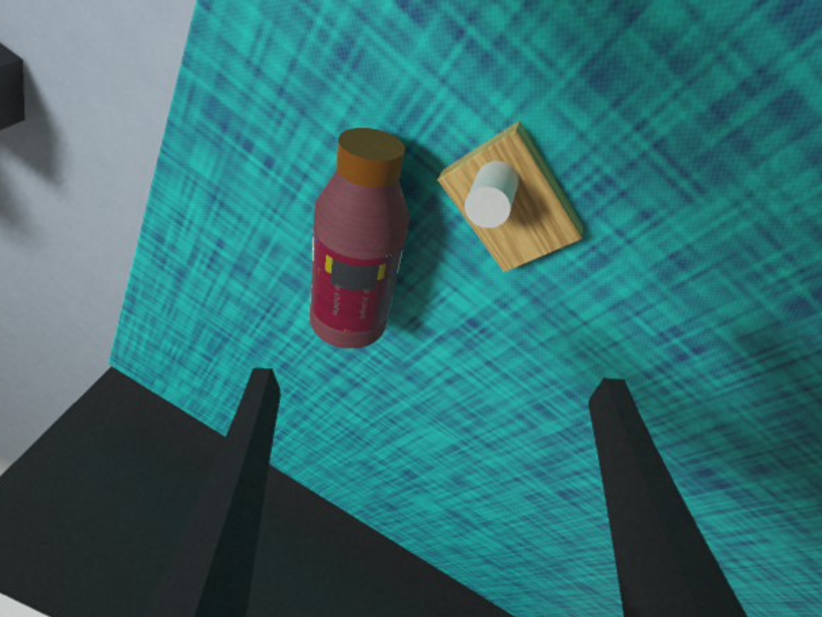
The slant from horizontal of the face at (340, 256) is 3 deg.
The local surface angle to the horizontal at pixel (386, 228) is 56 deg.
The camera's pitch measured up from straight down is 44 deg.
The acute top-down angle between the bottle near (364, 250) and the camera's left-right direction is 79 deg.
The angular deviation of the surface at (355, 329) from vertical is 62 deg.
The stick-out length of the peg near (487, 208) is 2.5 centimetres.
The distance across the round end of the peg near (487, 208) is 1.9 centimetres.
